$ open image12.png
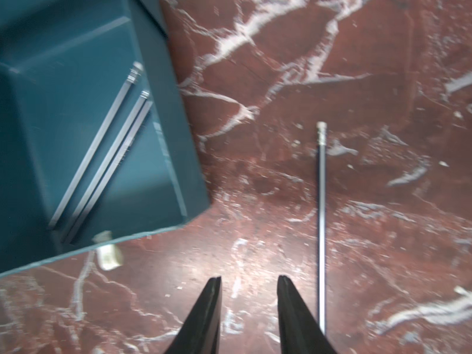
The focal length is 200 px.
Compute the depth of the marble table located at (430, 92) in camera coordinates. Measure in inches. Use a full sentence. Relative to the camera, the marble table located at (430, 92) sits at a depth of 6.3 inches.
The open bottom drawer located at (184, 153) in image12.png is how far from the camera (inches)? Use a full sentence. From where the picture was taken, the open bottom drawer located at (184, 153) in image12.png is about 6.5 inches away.
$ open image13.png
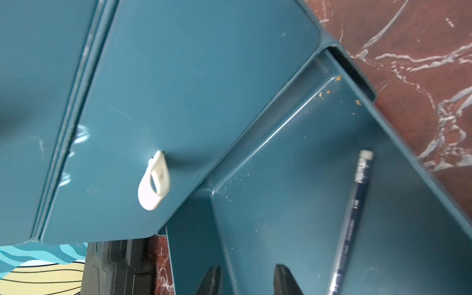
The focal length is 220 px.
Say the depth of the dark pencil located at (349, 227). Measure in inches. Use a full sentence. The dark pencil located at (349, 227) is at a depth of 5.4 inches.
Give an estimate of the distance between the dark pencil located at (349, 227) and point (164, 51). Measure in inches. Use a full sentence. A straight line from the dark pencil located at (349, 227) to point (164, 51) would be 5.5 inches long.
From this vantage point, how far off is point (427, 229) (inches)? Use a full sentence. From where the picture was taken, point (427, 229) is about 4.3 inches away.
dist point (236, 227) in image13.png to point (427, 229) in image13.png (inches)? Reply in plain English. Straight-line distance, point (236, 227) in image13.png to point (427, 229) in image13.png: 5.9 inches.
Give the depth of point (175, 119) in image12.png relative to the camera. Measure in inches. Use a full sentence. In camera coordinates, point (175, 119) in image12.png has a depth of 6.5 inches.
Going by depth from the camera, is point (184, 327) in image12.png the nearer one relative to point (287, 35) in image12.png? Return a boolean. True
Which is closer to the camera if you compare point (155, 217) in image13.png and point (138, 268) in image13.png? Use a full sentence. Comparing how far point (155, 217) in image13.png and point (138, 268) in image13.png are from the camera, the nearer is point (155, 217) in image13.png.
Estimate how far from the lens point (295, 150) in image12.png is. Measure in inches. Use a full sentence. The distance between the camera and point (295, 150) in image12.png comes out to 7.2 inches.
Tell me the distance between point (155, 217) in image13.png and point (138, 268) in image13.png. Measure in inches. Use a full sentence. Between point (155, 217) in image13.png and point (138, 268) in image13.png, the distance is 8.5 inches.
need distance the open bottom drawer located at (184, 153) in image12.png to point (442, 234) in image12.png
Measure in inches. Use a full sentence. The vector from the open bottom drawer located at (184, 153) in image12.png to point (442, 234) in image12.png has a length of 8.9 inches.
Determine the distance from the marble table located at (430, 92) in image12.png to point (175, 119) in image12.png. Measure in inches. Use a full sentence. Measured point to point, the marble table located at (430, 92) in image12.png and point (175, 119) in image12.png are 8.6 inches apart.
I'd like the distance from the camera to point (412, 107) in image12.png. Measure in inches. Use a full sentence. Looking through the camera, point (412, 107) in image12.png is about 6.4 inches away.
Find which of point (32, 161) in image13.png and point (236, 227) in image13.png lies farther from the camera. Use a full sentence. As for point (32, 161) in image13.png and point (236, 227) in image13.png, the farther away is point (236, 227) in image13.png.
